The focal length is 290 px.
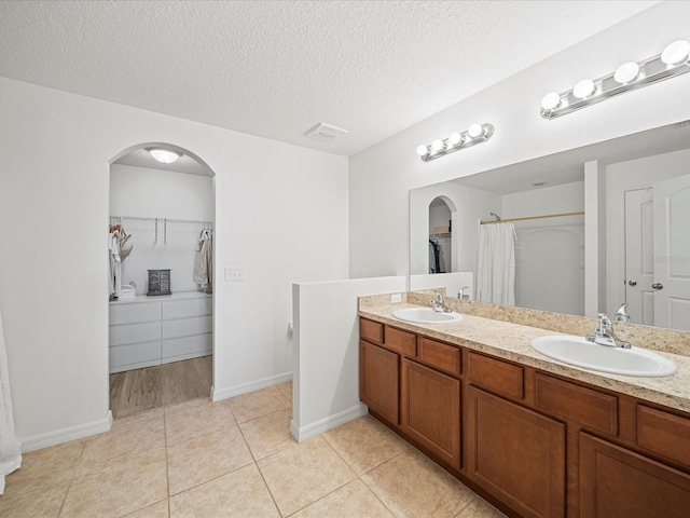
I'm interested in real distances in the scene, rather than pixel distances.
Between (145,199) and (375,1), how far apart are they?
12.2 feet

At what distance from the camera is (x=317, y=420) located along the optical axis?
215 cm

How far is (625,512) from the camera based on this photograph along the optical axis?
1.02 metres

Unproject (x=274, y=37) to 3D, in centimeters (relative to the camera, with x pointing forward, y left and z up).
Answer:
(157, 38, 119)

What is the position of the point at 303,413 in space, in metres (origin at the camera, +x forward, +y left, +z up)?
(2.09, 0.30, -1.11)

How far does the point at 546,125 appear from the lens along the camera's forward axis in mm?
1743

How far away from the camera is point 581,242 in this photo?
5.43 ft

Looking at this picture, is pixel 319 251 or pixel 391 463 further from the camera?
pixel 319 251

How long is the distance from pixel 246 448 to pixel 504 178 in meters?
2.52

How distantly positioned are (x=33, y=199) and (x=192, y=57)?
4.73ft

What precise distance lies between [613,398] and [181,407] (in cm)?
289

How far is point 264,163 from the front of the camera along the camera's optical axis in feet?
9.45

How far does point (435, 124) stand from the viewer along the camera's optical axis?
2404mm

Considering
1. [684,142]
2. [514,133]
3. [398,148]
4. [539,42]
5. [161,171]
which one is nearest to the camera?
[684,142]

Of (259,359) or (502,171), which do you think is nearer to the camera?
(502,171)

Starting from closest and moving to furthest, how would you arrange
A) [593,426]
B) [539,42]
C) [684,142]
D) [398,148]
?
[593,426] < [684,142] < [539,42] < [398,148]

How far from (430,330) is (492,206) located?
1.01m

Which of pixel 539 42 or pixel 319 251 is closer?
pixel 539 42

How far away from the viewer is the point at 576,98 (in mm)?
1579

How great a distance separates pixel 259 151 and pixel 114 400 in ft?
8.61

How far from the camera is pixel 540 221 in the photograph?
1.83m

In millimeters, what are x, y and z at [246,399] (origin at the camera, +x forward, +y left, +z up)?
(2635, 891, -1270)

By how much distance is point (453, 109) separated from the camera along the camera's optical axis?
2256 mm
